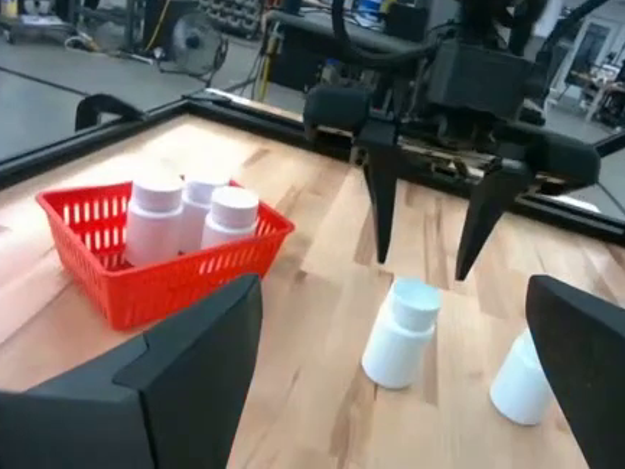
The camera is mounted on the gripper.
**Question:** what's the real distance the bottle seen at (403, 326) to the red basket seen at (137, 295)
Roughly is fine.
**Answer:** 171 mm

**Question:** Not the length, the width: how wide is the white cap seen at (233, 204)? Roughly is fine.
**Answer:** 33 mm

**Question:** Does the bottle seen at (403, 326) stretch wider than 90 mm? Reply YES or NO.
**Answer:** NO

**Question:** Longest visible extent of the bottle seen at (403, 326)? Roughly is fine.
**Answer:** 76 mm

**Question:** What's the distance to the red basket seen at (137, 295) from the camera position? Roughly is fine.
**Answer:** 296 mm

